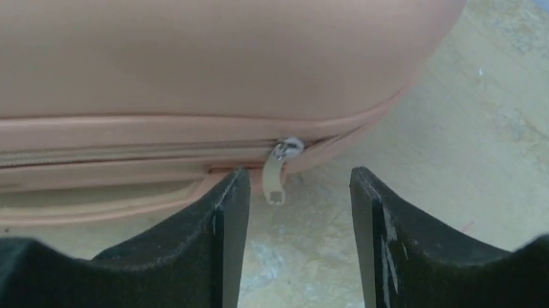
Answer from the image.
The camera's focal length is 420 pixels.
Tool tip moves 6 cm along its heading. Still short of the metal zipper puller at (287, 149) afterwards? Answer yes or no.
No
